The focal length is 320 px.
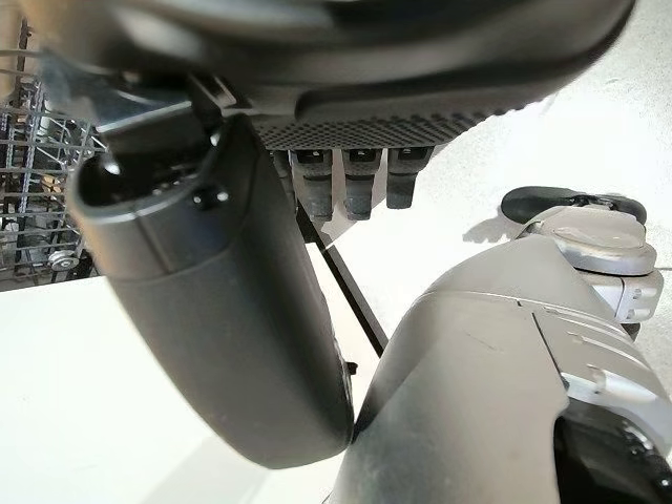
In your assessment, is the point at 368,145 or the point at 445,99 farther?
the point at 368,145

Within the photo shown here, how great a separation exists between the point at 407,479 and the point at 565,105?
0.718 metres

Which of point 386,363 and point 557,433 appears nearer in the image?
point 557,433

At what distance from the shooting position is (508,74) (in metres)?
0.056

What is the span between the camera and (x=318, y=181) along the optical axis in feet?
0.498

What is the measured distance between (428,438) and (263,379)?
46 mm

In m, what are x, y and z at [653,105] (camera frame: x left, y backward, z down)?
(-0.515, -0.501, -0.253)

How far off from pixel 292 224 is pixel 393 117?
0.033 m

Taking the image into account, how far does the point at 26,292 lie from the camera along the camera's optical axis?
43.3 cm

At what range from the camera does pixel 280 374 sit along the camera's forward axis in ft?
0.222

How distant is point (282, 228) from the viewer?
6.1 centimetres

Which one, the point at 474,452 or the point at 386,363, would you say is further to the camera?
the point at 386,363

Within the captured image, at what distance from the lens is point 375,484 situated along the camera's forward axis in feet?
0.273

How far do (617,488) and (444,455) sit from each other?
0.142ft

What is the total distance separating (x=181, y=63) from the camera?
46mm

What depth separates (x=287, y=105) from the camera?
0.197 ft

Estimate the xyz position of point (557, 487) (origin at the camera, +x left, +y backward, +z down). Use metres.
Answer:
(-0.047, -0.067, 0.048)

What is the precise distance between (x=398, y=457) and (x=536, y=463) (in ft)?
0.103

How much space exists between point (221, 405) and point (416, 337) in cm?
6.8

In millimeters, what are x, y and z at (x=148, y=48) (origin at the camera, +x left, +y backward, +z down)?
(26, -44, -29)

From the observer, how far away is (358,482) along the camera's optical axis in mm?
89
